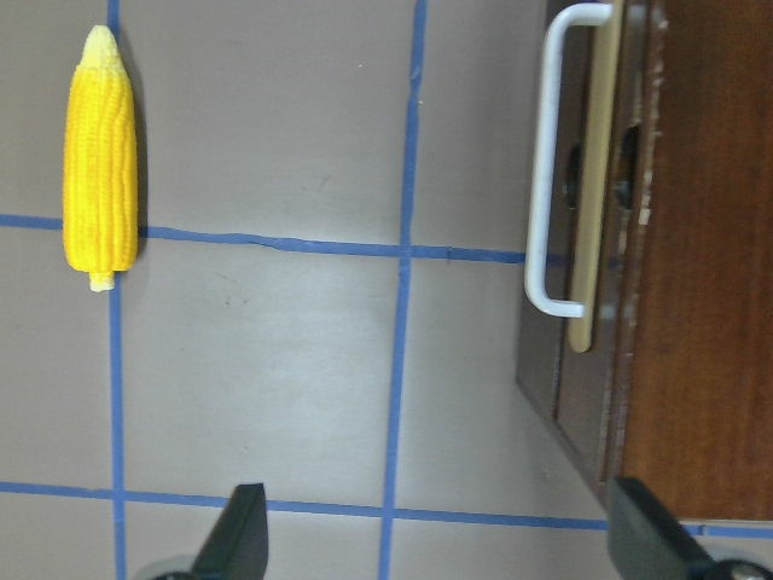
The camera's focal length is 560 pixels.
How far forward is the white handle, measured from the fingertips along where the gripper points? 0.160 m
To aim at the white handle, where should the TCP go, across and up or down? right: 0.068 m / up: 0.078 m
